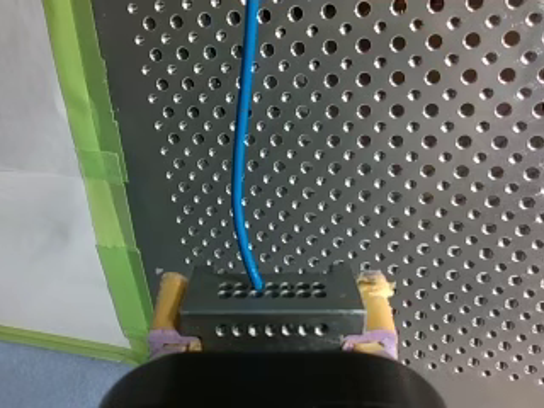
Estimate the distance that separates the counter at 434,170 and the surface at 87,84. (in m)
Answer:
~0.251 m.
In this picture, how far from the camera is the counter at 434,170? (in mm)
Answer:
~333 mm.
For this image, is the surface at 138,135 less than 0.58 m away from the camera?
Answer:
Yes.
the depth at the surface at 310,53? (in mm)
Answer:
~317 mm.
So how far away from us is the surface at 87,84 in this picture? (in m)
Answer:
~0.374 m.
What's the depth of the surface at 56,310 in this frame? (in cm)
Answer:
~51.3 cm.
